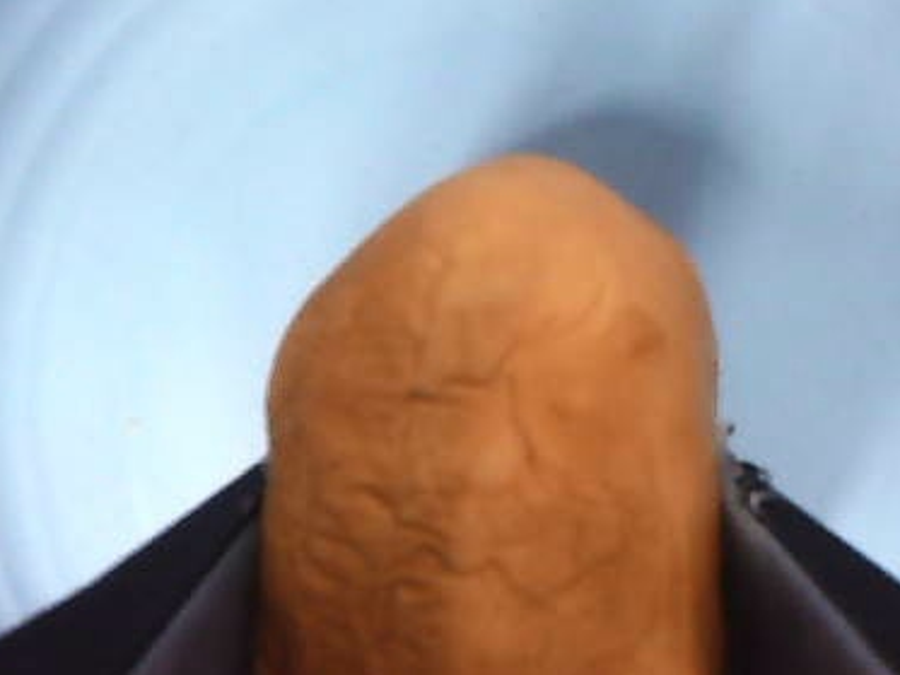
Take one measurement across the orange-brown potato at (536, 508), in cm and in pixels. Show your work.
Physical size ~ 4.4 cm
Edges: (264, 508), (720, 508)
Apparent size = 720 - 264 = 456 px
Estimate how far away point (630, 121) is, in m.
0.15
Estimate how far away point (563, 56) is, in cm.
15.4
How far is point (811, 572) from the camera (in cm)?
10.1
